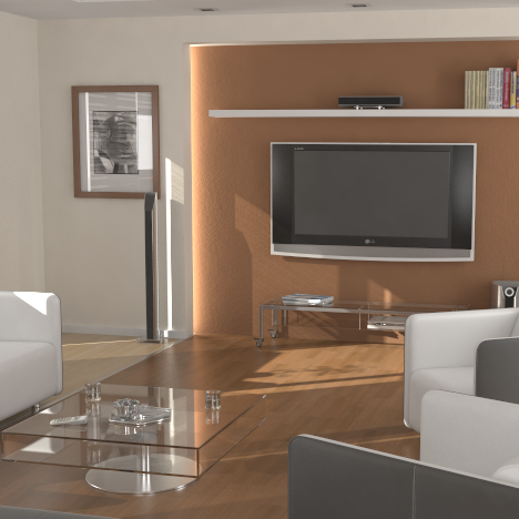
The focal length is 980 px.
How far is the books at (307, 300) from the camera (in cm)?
756.4
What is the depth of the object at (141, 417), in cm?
445.2
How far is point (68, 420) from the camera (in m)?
4.31
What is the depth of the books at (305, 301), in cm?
756.5
